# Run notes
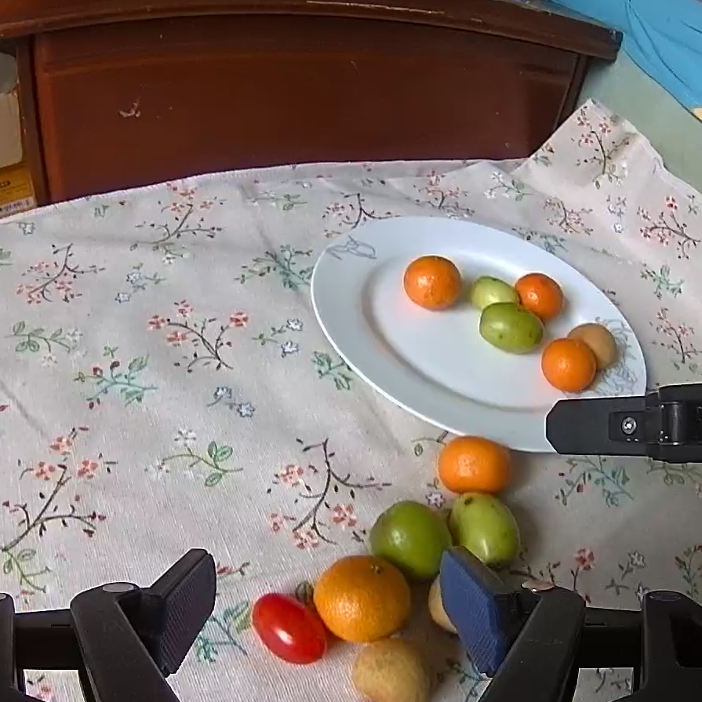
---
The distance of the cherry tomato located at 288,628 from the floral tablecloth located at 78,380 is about 6.6 inches.
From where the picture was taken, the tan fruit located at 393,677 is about 7.1 inches away.
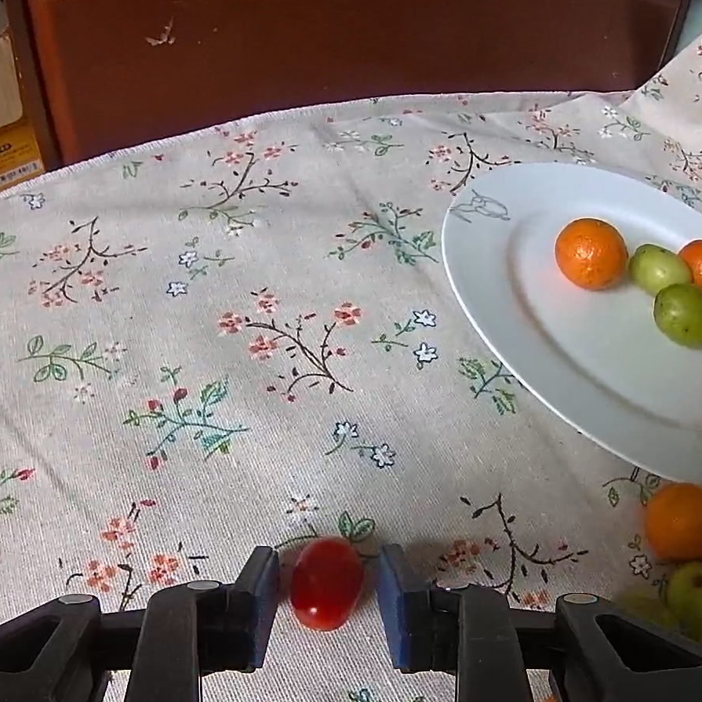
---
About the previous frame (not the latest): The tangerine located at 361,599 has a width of 1.3 inches.
